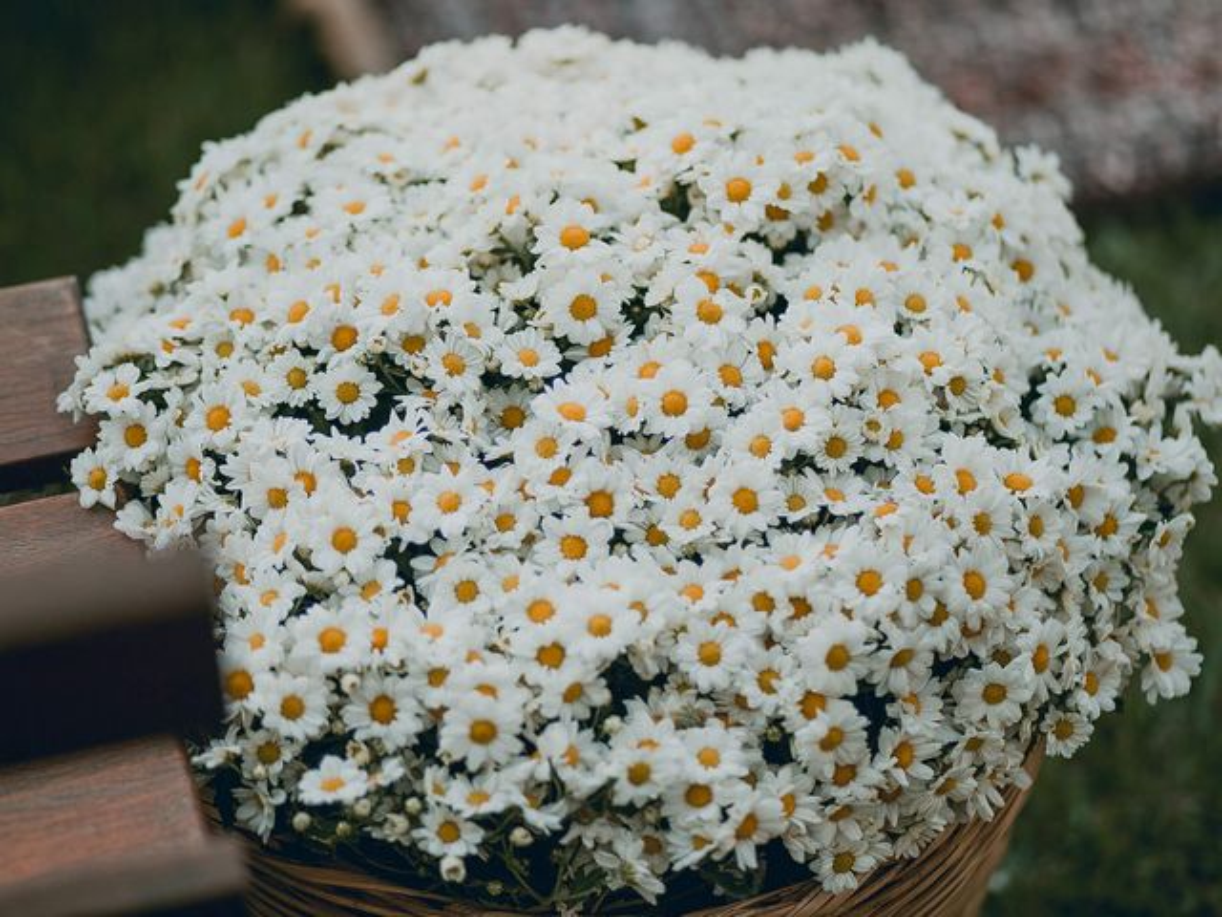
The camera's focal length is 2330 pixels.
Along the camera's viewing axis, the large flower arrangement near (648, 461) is 960mm out.
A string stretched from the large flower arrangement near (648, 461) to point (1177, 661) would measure 260mm.
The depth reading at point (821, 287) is 1012mm.
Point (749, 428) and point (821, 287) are 88mm apart.
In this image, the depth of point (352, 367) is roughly 985mm.
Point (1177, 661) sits 1028mm from the camera.
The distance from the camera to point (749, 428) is 960mm.
